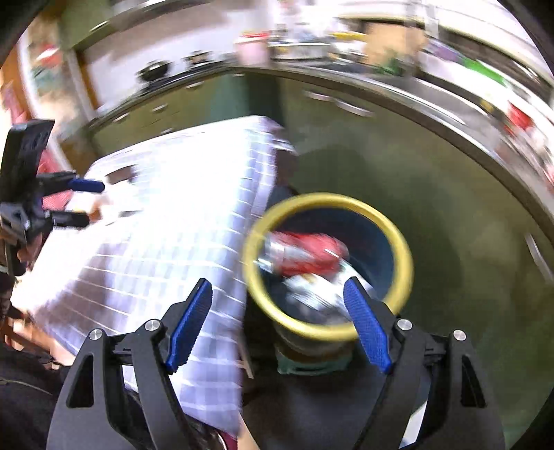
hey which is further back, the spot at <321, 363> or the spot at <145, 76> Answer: spot at <145, 76>
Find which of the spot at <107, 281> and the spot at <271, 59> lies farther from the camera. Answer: spot at <271, 59>
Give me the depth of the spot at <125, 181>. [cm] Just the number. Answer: 38.5
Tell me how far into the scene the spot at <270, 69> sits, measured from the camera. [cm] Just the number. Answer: 81.0
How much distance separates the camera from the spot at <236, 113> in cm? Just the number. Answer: 165.2
